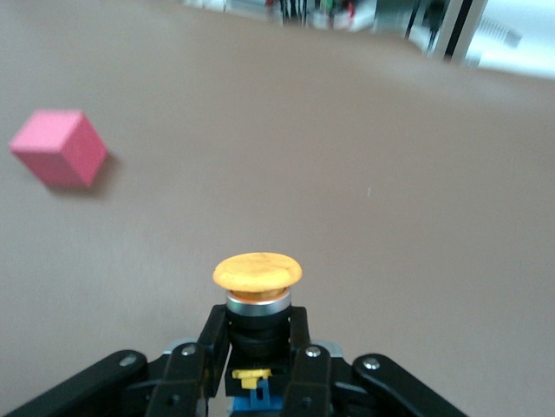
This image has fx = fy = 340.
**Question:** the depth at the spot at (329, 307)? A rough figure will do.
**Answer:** 0.29 m

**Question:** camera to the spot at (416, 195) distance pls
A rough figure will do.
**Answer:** 0.35 m

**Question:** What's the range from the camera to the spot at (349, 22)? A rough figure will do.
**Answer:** 0.58 m

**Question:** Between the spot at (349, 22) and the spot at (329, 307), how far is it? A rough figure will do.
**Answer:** 0.51 m

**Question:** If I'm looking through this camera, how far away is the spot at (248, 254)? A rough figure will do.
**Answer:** 0.16 m

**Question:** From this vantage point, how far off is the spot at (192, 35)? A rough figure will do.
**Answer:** 0.57 m

